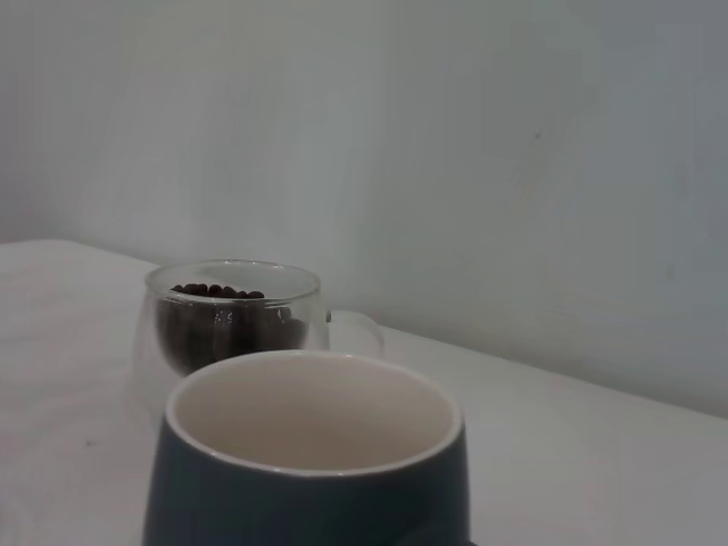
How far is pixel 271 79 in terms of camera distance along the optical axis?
52.1 centimetres

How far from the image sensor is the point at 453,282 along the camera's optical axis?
1.629ft

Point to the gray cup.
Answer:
(308, 501)

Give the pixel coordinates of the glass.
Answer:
[232,323]

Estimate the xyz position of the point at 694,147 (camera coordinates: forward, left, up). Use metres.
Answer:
(0.407, -0.189, 0.075)

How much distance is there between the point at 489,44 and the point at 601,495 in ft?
0.91

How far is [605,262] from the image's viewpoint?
45.0cm

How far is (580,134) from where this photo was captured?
43.3cm

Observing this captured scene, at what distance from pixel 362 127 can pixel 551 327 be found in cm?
19.4

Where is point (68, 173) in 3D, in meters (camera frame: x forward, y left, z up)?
(0.645, 0.281, 0.094)

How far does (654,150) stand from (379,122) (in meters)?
0.18

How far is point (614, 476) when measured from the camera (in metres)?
0.35

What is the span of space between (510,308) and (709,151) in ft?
0.52

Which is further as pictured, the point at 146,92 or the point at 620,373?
the point at 146,92

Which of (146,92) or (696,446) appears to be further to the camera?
(146,92)

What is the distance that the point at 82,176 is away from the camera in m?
0.64

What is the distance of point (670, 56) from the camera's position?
0.40 metres

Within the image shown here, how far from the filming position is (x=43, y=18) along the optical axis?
61.4 centimetres

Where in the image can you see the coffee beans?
(217, 291)

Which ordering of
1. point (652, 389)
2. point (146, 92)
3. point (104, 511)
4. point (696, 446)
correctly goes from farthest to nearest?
point (146, 92), point (652, 389), point (696, 446), point (104, 511)
